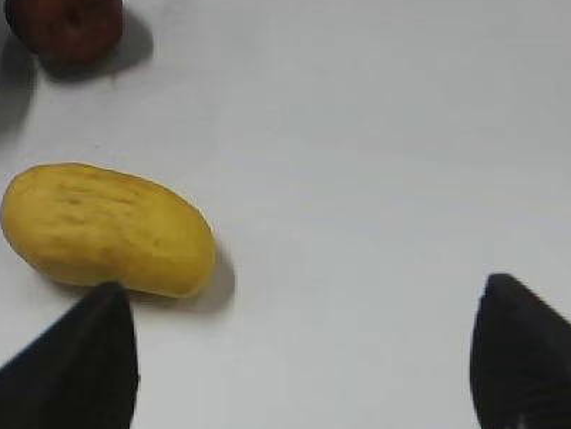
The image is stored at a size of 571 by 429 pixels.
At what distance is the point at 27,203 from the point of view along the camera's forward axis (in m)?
0.358

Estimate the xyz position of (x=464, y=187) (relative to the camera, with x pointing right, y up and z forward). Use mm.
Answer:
(108, 16, 418)

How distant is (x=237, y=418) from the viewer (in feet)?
1.137

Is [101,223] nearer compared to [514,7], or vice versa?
[101,223]

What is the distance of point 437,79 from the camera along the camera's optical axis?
0.474m

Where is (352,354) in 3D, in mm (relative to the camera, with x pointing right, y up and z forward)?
(35, -72, 362)

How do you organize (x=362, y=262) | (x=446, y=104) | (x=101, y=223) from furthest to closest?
(x=446, y=104)
(x=362, y=262)
(x=101, y=223)

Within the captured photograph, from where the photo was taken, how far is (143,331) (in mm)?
383

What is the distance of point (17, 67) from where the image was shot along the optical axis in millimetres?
497

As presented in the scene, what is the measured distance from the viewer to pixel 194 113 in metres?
0.465

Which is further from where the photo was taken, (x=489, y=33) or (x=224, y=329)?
(x=489, y=33)

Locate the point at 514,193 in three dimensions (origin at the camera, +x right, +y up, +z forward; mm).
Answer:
(137, 13, 414)

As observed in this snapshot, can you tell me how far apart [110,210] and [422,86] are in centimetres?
23.3

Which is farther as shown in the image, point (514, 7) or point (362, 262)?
point (514, 7)

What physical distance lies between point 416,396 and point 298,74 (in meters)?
0.238

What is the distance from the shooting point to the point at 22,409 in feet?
0.264

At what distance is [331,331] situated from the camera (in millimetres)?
370

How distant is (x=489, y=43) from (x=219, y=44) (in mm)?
194

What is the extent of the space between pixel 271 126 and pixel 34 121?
155mm

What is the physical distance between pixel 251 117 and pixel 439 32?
0.157m

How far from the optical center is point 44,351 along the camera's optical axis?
0.307ft

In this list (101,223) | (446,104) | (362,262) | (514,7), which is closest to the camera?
(101,223)

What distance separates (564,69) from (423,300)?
0.213 m
